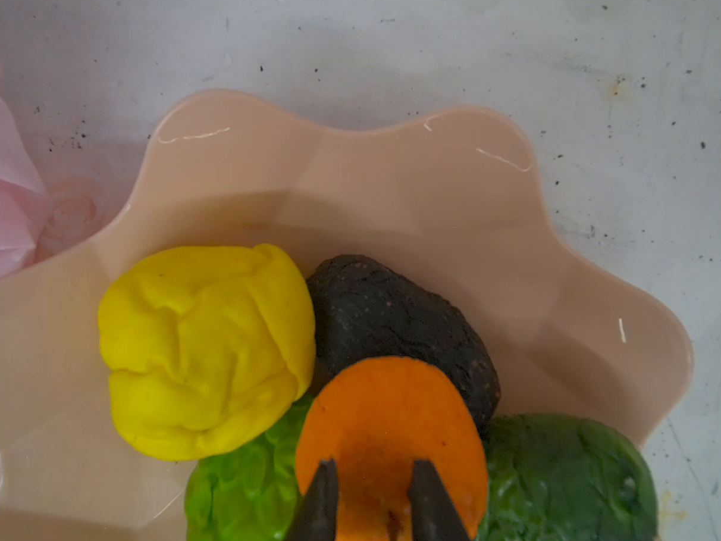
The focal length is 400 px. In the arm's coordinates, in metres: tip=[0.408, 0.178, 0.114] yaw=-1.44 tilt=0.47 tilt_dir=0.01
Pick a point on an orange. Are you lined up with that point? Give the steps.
Orange: at (389, 408)
Where the gripper would land: (369, 483)
Gap right in the picture ≈ 0.006 m
Gap up in the picture ≈ 0.013 m
Picture right, in the arm's axes = (cos(yaw), sin(yaw)) = (cos(-1.44), sin(-1.44)) = (0.130, -0.991)
Picture up, in the arm's axes = (-sin(yaw), cos(yaw)) = (0.991, 0.130)
Move = gap right × picture right + gap up × picture up = 0.006 × (0.130, -0.991) + 0.013 × (0.991, 0.130) = (0.014, -0.004) m
Goal = tip + move = (0.408, 0.178) + (0.014, -0.004) = (0.422, 0.174) m
Length of the move = √(0.014² + (-0.004)²) = 0.015 m
Lined up (within 0.02 m)? 0.015 < 0.02, so yes
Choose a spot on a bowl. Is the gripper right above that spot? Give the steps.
Bowl: at (401, 200)
Where the gripper would land: (369, 483)
Gap right in the picture ≈ 0.017 m
Gap up in the picture ≈ 0.071 m
Picture right, in the arm's axes = (cos(yaw), sin(yaw)) = (cos(-1.44), sin(-1.44)) = (0.130, -0.991)
Picture up, in the arm's axes = (-sin(yaw), cos(yaw)) = (0.991, 0.130)
Move = gap right × picture right + gap up × picture up = 0.017 × (0.130, -0.991) + 0.071 × (0.991, 0.130) = (0.073, -0.008) m
Goal = tip + move = (0.408, 0.178) + (0.073, -0.008) = (0.481, 0.170) m
Length of the move = √(0.073² + (-0.008)²) = 0.073 m
Lined up (within 0.02 m)? 0.073 ≥ 0.02, so no
